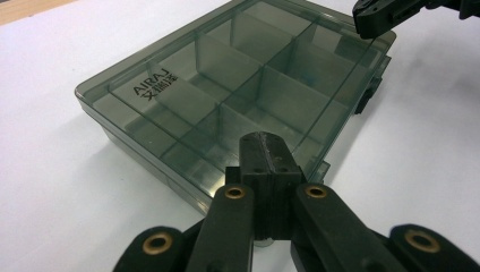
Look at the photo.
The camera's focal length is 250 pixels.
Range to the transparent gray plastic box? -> Estimated at 17.6 centimetres.
